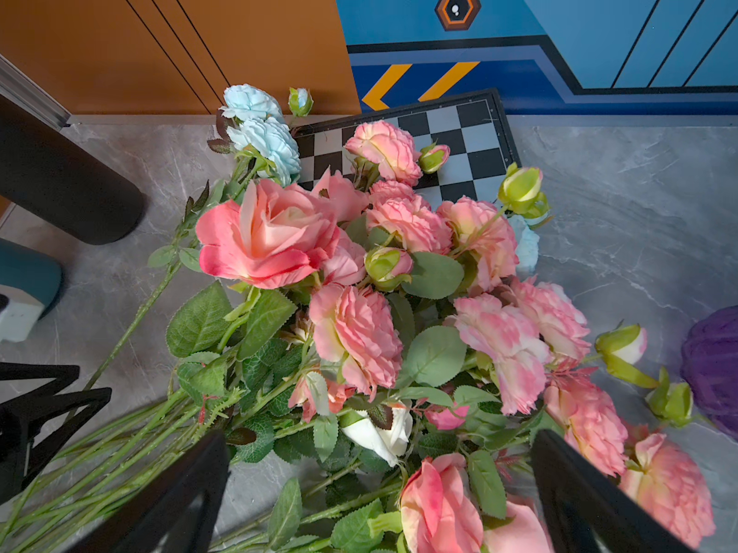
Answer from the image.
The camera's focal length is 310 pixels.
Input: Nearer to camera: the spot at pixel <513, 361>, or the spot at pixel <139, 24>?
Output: The spot at pixel <513, 361>
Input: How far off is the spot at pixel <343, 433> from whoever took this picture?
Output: Around 24.9 cm
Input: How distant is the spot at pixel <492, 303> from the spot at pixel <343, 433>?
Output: Around 15.0 cm
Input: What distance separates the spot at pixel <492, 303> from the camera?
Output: Around 20.0 cm
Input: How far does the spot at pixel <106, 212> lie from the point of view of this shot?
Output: Around 40.9 cm
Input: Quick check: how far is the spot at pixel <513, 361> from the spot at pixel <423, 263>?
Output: Around 8.0 cm
